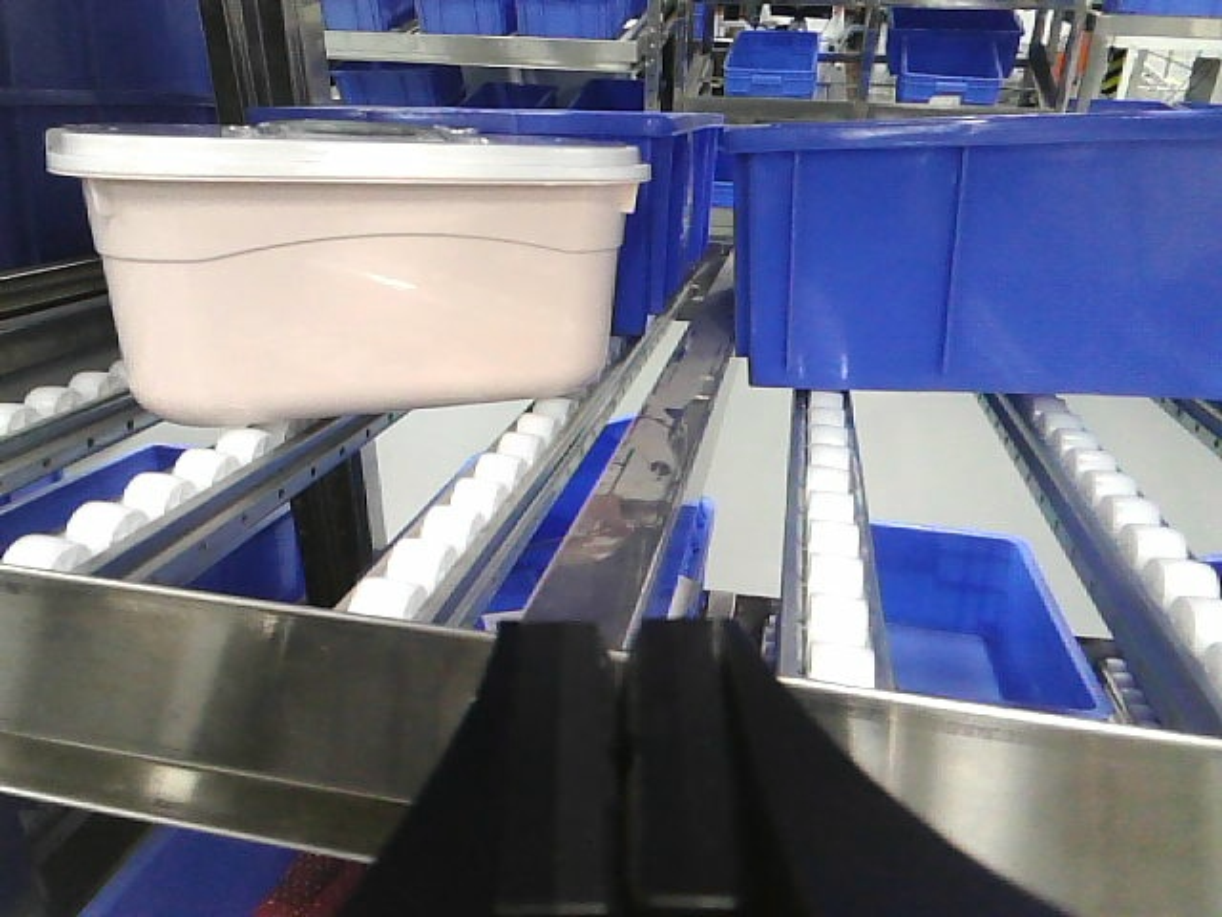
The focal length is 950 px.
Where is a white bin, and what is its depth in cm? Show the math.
Location: (363, 266)
Edges: (108, 278), (616, 266)
Apparent size = sqrt((616 - 108)**2 + (278 - 266)**2) = 508 px
Actual size ~ 27.0 cm
Distance = focal length * actual size / apparent size = 950 * 27.0 / 508 = 50.5 cm
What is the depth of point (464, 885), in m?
0.071
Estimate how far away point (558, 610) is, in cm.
31.0
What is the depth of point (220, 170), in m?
0.441
